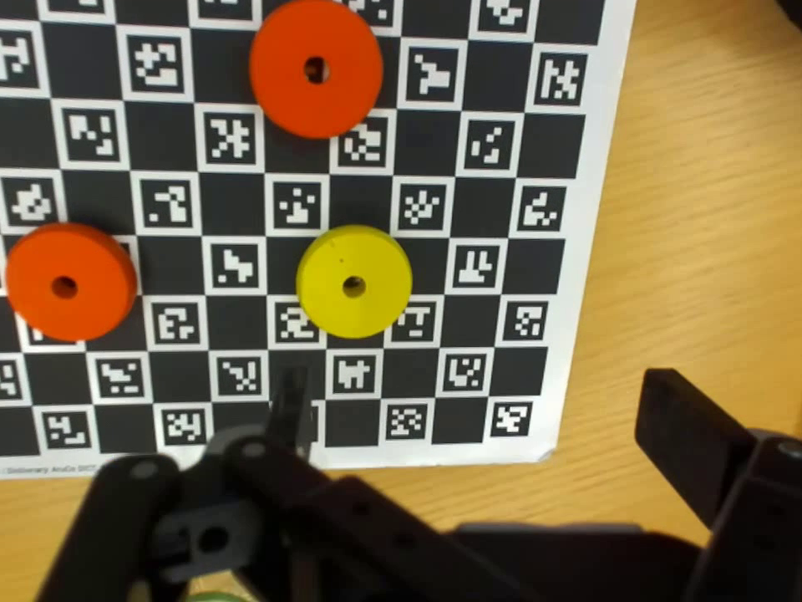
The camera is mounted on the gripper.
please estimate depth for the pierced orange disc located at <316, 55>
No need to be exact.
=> about 7 in
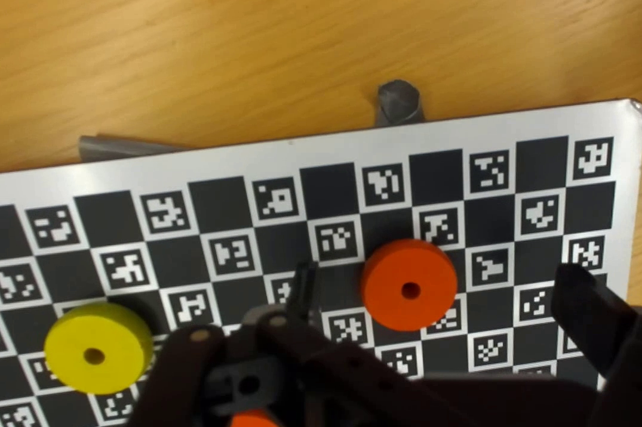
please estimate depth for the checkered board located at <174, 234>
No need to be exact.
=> about 6 in
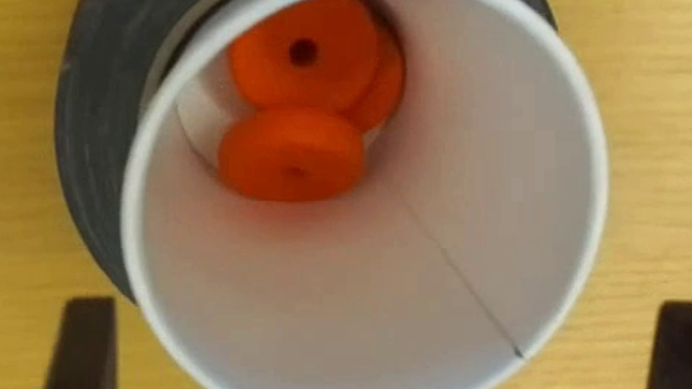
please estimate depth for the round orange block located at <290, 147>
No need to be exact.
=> about 11 in
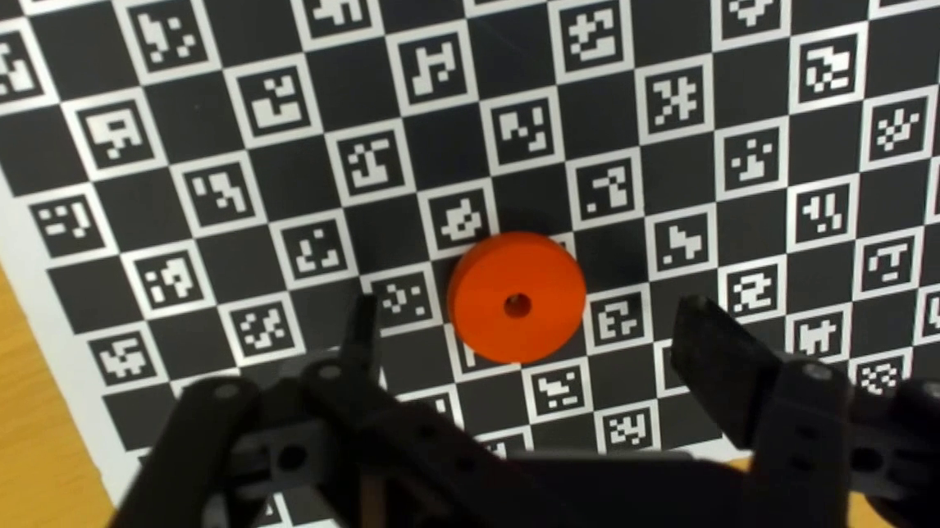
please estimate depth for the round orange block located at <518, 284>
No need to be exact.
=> about 6 in
